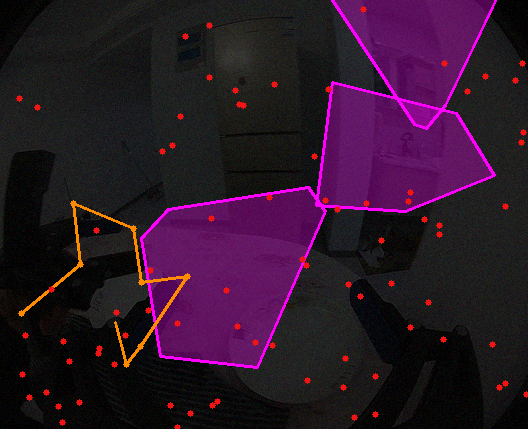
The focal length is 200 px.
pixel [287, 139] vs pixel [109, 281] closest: pixel [109, 281]
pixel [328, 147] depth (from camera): 1596 millimeters
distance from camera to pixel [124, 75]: 2087 millimeters
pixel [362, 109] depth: 1053 millimeters
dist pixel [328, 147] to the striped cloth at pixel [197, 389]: 1771 millimeters
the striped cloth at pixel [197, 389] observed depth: 179 millimeters
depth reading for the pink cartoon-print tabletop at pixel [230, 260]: 489 millimeters
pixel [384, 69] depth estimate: 1150 millimeters
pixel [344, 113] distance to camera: 1091 millimeters
